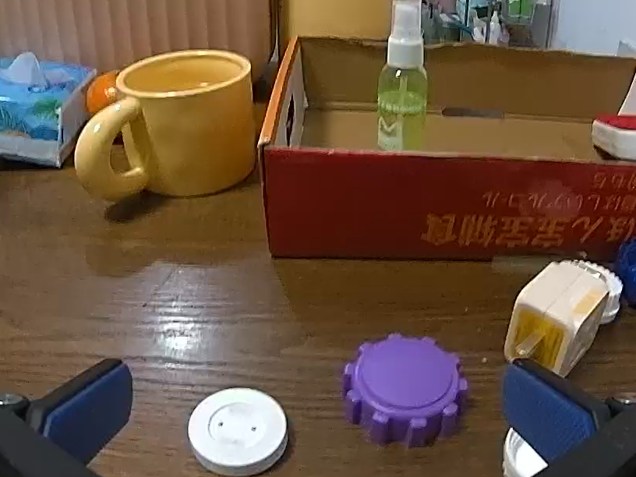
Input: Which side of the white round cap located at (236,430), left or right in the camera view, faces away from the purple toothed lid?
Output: left
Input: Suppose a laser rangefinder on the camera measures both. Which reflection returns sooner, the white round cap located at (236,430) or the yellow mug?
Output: the white round cap
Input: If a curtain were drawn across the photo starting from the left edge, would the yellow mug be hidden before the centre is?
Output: yes
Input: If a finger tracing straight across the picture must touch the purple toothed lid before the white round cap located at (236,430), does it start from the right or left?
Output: right
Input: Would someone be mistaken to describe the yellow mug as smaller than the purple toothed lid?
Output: yes
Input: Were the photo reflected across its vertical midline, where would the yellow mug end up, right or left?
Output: right
